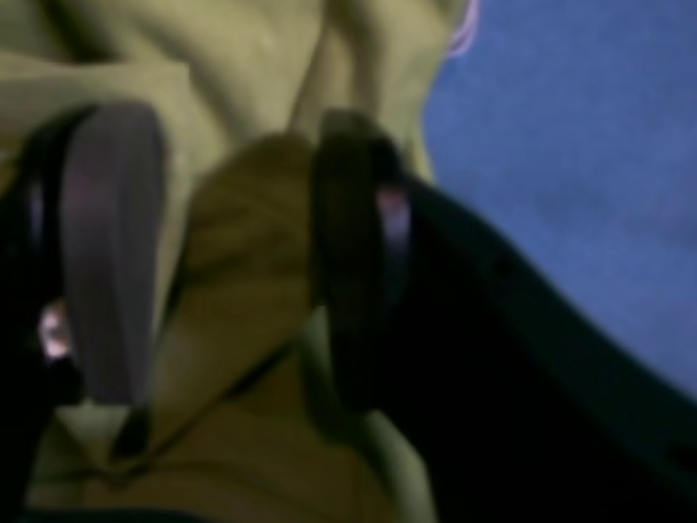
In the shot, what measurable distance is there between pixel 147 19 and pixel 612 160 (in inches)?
3.53

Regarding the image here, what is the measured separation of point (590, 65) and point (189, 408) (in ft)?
0.318

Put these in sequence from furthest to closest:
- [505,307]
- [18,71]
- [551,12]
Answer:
1. [551,12]
2. [18,71]
3. [505,307]

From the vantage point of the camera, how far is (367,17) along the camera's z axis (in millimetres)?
110

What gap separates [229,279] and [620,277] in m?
0.075

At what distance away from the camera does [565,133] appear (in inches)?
5.46

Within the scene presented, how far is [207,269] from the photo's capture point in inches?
4.64

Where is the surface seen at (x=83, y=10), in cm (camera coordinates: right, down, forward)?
(-4.3, -4.1, 10.5)

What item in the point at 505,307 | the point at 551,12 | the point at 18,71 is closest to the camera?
the point at 505,307

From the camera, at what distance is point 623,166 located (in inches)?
5.49

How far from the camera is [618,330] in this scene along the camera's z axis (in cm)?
14.4

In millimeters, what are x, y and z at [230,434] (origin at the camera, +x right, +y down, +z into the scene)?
(-21, 30, 121)

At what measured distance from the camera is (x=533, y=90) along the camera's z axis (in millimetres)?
137

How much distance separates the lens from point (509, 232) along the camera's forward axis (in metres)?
0.142

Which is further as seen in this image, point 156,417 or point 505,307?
point 156,417

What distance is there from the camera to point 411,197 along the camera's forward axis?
9.2 centimetres

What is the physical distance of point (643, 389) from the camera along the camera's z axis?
6.8cm

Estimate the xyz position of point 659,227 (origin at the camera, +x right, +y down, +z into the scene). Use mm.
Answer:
(57, -7, 141)

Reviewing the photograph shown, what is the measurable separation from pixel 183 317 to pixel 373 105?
48mm

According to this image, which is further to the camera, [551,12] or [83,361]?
[551,12]

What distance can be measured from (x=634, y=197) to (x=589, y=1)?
3.7 cm

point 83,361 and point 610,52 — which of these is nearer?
point 83,361

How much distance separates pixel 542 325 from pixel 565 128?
75mm
